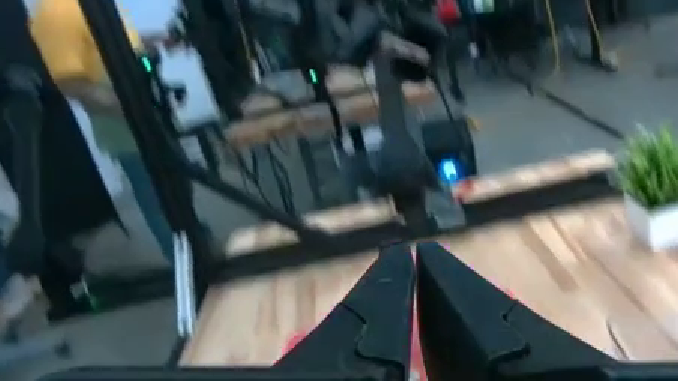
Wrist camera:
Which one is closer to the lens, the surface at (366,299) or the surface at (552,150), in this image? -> The surface at (366,299).
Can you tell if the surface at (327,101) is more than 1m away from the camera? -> Yes.
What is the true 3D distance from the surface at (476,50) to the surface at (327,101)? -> 3.09m.
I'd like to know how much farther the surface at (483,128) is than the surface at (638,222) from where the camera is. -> 2.90m.
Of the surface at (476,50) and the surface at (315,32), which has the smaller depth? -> The surface at (315,32).
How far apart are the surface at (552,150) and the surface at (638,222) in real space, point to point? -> 2.40m.
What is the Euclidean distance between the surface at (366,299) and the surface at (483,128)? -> 3.65m.
